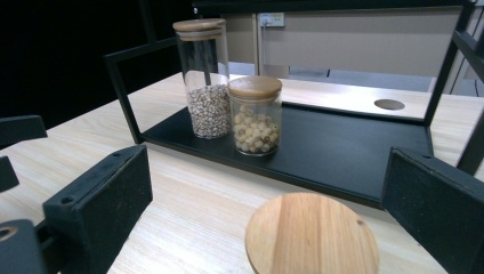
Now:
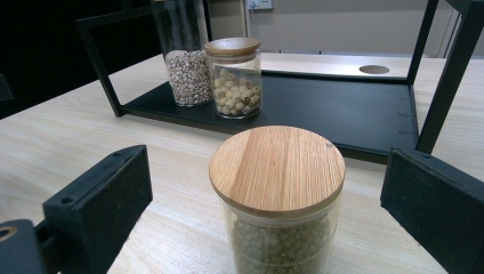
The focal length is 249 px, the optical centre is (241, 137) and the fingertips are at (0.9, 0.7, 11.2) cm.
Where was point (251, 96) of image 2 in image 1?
[270, 134]
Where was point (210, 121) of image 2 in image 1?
[229, 158]
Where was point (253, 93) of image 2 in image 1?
[273, 130]
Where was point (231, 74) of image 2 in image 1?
[250, 110]
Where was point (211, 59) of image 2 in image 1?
[233, 99]
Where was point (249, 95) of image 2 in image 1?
[268, 133]
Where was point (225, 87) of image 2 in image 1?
[245, 124]
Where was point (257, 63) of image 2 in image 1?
[277, 102]
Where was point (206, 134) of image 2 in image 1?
[224, 169]
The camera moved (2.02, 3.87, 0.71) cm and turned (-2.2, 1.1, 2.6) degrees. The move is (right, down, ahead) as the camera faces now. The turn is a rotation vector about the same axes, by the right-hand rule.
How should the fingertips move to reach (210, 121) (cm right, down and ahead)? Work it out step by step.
In image 1: (229, 158)
Lens distortion: small
With the camera's turn undone = (229, 158) rotated by (2.2, -1.1, -2.6) degrees = (225, 149)
Parallax in y = 149 - 121 = 28 px
Pixels from centre = 149 - 137 = 12 px
Depth = (focal length * move down - pixels from centre * move ahead) / parallax = (249 * 3.87 - 12 * 0.71) / 28 = (963.63 - 8.52) / 28 = 955.11 / 28 = 34.1 cm
Right of the camera = (x - centre x) * depth / focal length = (210 - 241) * 34.1 / 249 = -4.2 cm
Down from the camera = (y - centre y) * depth / focal length = (121 - 137) * 34.1 / 249 = -2.2 cm
Offset = (right, down, depth) - fingertips = (-4.2, -2.2, 34.1) - (0.9, 0.7, 11.2) = (-5.1, -2.9, 22.9) cm
Between the fingers? no
